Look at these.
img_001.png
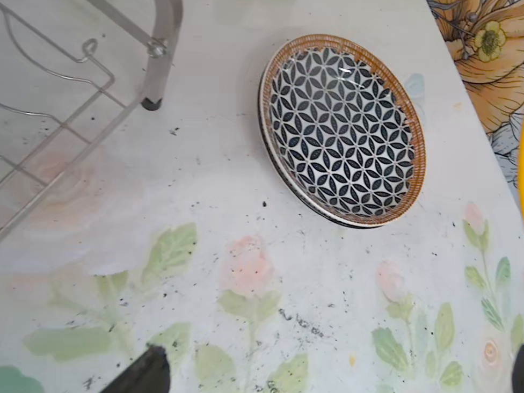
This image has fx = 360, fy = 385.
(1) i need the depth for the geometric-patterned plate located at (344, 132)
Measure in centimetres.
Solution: 39.2 centimeters
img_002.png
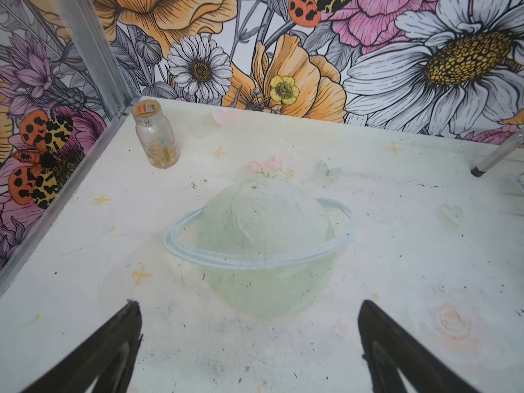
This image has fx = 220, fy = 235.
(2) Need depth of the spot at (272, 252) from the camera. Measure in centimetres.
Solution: 30.1 centimeters
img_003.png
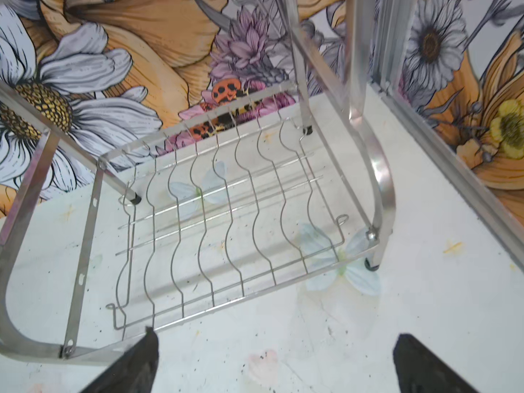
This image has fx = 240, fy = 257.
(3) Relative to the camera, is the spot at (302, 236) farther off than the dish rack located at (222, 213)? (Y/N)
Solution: N
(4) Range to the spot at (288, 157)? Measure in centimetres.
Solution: 40.9 centimeters
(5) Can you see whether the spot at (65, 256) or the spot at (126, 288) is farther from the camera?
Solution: the spot at (65, 256)
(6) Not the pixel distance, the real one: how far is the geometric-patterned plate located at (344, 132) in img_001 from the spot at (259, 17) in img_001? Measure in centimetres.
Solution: 15.8 centimeters
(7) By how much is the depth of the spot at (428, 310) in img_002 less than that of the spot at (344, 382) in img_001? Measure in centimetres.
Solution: 4.8 centimeters
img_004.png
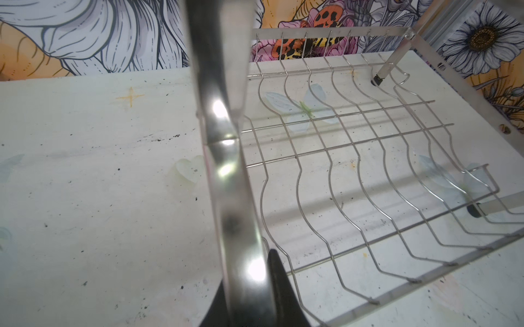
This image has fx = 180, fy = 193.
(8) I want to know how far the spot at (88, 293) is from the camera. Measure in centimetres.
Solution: 15.1 centimeters
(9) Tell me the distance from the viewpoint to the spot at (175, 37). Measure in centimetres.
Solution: 26.5 centimeters
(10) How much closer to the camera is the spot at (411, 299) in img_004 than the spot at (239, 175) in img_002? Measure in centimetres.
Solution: 18.8 centimeters
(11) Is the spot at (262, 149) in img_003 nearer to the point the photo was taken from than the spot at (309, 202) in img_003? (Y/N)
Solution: N
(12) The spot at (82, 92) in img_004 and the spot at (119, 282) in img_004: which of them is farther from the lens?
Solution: the spot at (82, 92) in img_004
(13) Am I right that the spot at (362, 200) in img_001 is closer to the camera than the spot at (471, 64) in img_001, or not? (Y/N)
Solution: Y
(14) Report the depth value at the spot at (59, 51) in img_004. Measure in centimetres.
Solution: 23.6 centimeters
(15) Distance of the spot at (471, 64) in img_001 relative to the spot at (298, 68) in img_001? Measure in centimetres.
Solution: 41.6 centimeters
